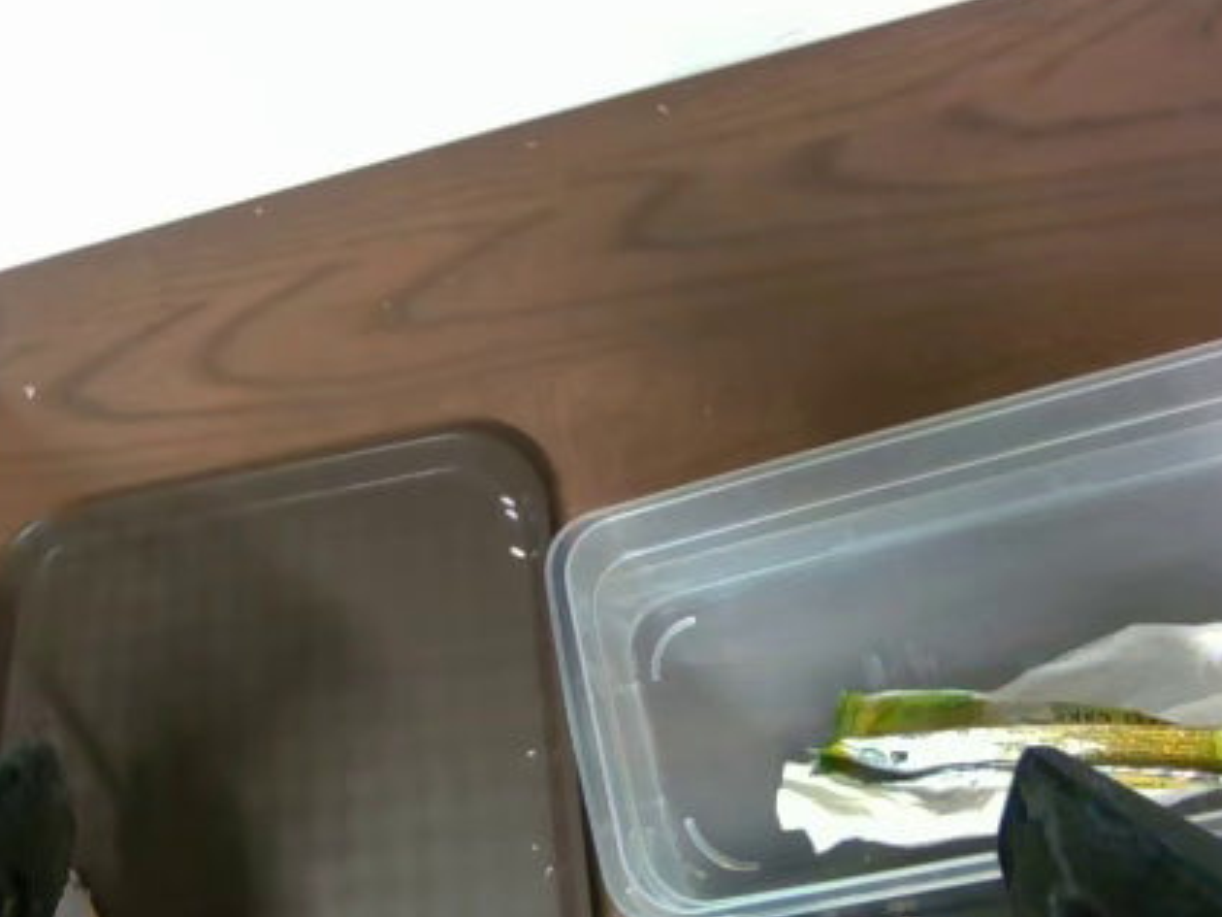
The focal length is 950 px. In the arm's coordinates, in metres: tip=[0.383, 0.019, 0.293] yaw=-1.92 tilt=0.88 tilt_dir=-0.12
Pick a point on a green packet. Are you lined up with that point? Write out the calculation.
Green packet: pixel (903, 708)
Going straight down, the gripper lands at: (733, 883)
Offset right in the picture ≈ 0.066 m
Offset up in the picture ≈ 0.057 m
Picture right, in the arm's axes = (cos(yaw), sin(yaw)) = (cos(-1.92), sin(-1.92)) = (-0.342, -0.940)
Picture up, in the arm's axes = (-sin(yaw), cos(yaw)) = (0.940, -0.342)
Move = offset right * picture right + offset up * picture up = 0.066 * (-0.342, -0.940) + 0.057 * (0.940, -0.342) = (0.031, -0.082) m
New position = tip + move = (0.383, 0.019) + (0.031, -0.082) = (0.414, -0.063) m
Length of the move = sqrt(0.031^2 + (-0.082)^2) = 0.088 m
Lined up (within 0.02 m)? 0.088 >= 0.02, so no
